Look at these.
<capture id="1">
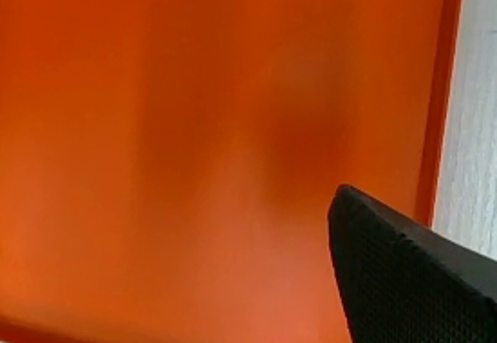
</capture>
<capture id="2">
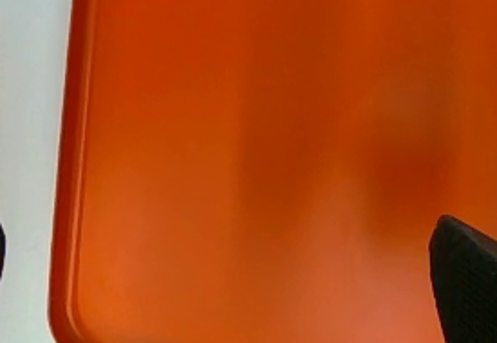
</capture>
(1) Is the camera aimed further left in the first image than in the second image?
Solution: no
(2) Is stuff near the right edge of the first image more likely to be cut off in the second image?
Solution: yes
